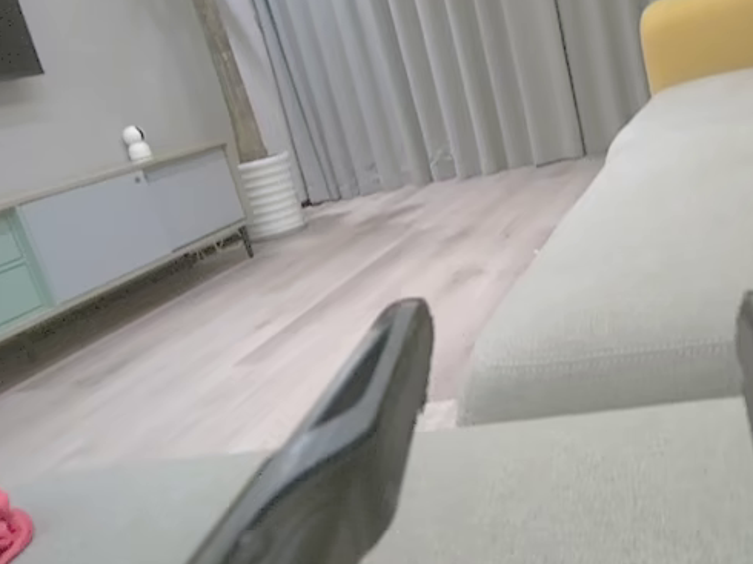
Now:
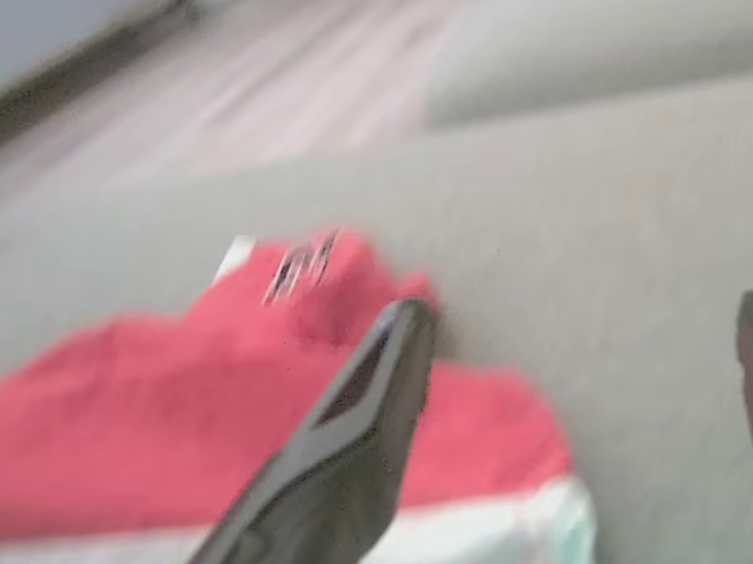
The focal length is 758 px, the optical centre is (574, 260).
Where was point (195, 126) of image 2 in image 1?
[236, 360]
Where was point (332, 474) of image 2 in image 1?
on the gripper
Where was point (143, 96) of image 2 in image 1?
[190, 324]
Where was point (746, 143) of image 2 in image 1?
out of view
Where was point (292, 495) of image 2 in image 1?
on the gripper
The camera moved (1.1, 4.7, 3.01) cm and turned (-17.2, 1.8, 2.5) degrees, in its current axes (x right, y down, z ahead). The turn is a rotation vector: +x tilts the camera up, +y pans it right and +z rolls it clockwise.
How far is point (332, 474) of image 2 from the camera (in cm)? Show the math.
In image 1: it moves with the camera, so can't triangulate
Depth ≈ 8.0 cm
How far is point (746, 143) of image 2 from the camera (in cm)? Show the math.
In image 1: out of view, so can't triangulate
Depth ≈ 35.3 cm
